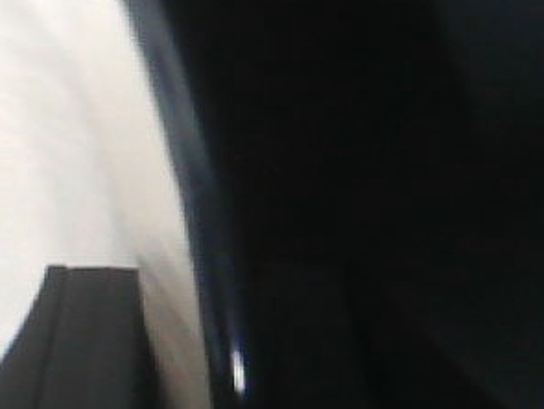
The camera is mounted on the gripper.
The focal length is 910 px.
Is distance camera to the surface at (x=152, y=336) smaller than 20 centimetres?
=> Yes.
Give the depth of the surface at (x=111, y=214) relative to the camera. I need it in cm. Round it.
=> 14 centimetres.
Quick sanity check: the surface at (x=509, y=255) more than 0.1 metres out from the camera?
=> Yes.
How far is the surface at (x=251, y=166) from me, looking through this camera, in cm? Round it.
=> 16 centimetres.
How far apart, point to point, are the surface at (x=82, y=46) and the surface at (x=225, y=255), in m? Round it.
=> 0.05 metres.
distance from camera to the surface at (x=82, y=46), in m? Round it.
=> 0.12 metres.
